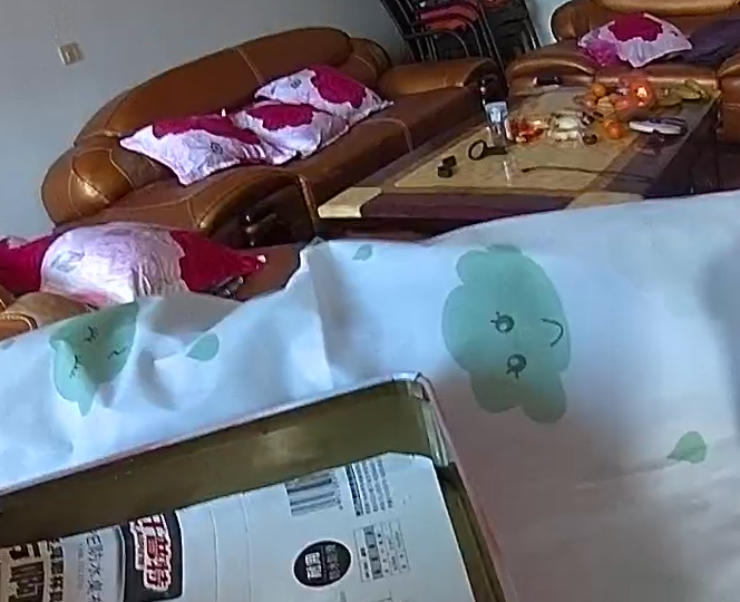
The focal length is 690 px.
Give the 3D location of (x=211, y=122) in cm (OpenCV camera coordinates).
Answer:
(-57.0, -69.0, 247.8)

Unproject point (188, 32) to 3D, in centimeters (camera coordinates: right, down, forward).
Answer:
(-81.7, -133.8, 307.9)

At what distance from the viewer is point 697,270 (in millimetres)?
230

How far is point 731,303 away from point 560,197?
1.226m

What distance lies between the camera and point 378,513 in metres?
0.223

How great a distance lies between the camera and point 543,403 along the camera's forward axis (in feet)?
0.764

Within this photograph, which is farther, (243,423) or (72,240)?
(72,240)

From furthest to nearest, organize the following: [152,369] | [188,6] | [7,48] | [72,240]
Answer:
[188,6]
[7,48]
[72,240]
[152,369]

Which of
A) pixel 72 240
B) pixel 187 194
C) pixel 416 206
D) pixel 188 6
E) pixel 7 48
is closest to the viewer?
pixel 72 240

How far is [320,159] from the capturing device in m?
2.458

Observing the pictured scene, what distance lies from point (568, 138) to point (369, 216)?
615 millimetres

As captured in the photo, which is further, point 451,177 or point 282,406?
point 451,177

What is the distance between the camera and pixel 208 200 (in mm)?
2066

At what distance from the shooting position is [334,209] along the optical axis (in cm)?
172.6

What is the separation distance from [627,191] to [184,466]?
1327 mm

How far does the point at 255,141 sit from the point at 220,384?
2.353 metres

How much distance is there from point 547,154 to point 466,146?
0.280 m

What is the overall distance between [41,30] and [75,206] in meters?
0.838

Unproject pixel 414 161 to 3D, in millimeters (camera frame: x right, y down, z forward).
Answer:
(128, -394, 1896)

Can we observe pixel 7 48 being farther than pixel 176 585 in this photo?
Yes

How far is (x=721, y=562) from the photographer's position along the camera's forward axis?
175mm

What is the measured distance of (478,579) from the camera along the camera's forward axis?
7.32 inches

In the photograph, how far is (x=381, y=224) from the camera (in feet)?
5.230
